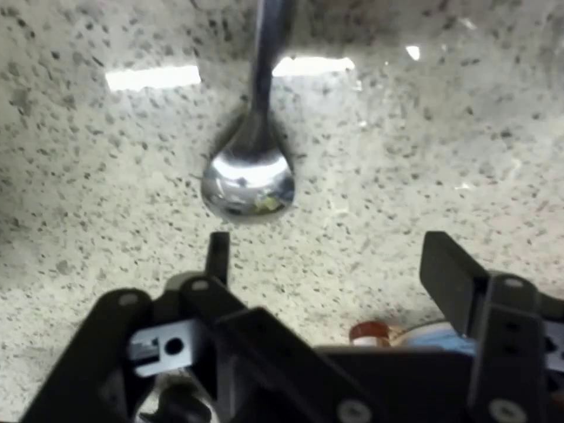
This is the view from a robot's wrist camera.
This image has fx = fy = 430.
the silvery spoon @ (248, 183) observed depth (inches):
7.4
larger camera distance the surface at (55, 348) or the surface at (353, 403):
surface at (55, 348)
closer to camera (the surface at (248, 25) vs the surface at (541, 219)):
surface at (248, 25)
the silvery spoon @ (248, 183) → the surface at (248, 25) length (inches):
2.6
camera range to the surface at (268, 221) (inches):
8.1
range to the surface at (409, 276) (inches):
9.3
